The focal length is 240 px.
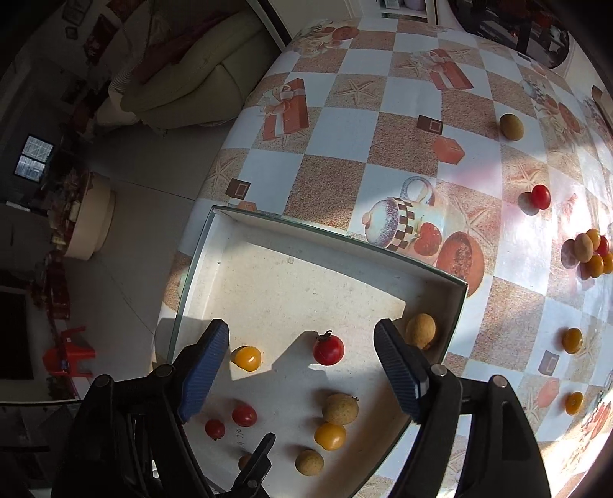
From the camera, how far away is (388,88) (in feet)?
0.636

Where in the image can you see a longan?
(511, 126)

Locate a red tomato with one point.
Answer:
(540, 196)

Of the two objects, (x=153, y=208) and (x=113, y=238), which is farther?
(x=113, y=238)

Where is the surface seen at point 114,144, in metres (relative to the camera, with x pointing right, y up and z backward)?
(-2.204, 1.378, -1.876)

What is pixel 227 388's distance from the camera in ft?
0.659

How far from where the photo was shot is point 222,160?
0.811 ft

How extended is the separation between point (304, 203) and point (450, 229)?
0.127 m

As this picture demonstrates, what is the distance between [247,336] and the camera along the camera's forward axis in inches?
7.93

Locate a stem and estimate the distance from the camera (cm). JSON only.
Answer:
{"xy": [326, 334], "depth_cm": 16.5}

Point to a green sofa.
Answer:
(199, 69)

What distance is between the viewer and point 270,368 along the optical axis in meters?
0.189

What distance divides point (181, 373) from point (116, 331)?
1768 mm

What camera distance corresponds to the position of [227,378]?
0.665 feet

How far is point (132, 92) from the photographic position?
2.252ft

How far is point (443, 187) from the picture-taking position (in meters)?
0.163

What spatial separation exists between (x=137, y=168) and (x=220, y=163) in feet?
5.887

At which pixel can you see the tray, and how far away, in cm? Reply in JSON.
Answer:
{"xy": [345, 245], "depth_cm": 16.7}

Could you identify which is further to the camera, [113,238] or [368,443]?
[113,238]

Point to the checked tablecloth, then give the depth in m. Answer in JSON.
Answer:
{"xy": [383, 153], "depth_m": 0.187}

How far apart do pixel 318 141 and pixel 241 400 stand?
26.5 centimetres

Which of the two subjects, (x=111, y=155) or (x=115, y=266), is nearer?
(x=115, y=266)

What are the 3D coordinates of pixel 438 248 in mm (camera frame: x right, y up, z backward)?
(106, 10, -160)
